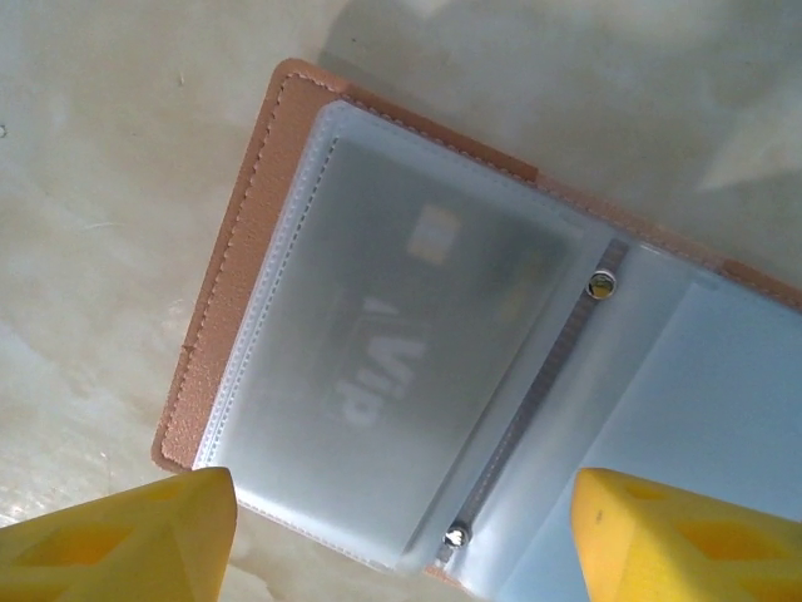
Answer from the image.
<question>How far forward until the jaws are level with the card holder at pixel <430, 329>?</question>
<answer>2.6 centimeters</answer>
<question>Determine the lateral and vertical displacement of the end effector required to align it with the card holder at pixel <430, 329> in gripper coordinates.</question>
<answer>right 0.6 centimeters / up 2.1 centimeters</answer>
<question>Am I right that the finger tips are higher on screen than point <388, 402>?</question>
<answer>no</answer>
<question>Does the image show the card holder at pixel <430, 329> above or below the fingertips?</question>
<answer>above</answer>
